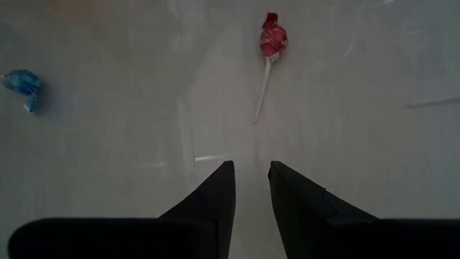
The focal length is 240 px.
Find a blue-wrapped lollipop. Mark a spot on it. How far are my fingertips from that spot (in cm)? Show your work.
Where the fingertips would meet: pixel (254, 170), depth ≈ 10.9 cm
Blue-wrapped lollipop: pixel (21, 81), depth ≈ 18.7 cm
Forward = object depth - fingertip depth = 18.7 - 10.9 = 7.8 cm
Right of the fingertips ≈ -17.9 cm
Down from the fingertips ≈ -5.8 cm
Straight-line distance = sqrt(forward^2 + right^2 + down^2) = sqrt(7.8^2 + (-17.9)^2 + (-5.8)^2) = 20.4 cm
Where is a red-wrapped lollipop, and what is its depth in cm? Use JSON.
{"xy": [274, 37], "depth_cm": 17.3}
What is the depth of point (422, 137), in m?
0.16
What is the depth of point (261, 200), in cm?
16.6
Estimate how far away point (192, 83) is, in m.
0.19
